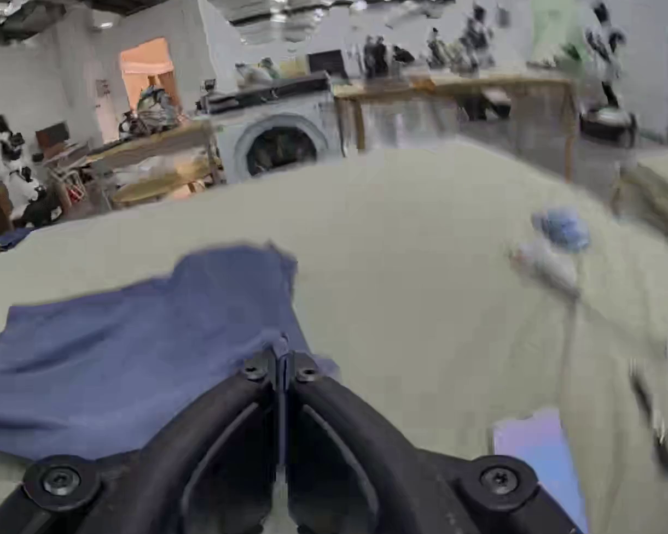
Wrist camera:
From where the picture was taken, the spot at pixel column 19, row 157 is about 2.20 m away.
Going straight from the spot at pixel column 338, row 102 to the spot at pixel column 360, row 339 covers 1.29 m.
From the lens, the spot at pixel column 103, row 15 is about 3.54 m away.
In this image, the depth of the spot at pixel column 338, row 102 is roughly 1.33 m.
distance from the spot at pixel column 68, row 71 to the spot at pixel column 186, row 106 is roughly 2.63 m
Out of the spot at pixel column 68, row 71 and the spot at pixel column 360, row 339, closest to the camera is the spot at pixel column 360, row 339.
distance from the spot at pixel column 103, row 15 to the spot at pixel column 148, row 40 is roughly 1.28 m
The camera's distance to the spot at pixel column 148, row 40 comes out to 4.18 m.
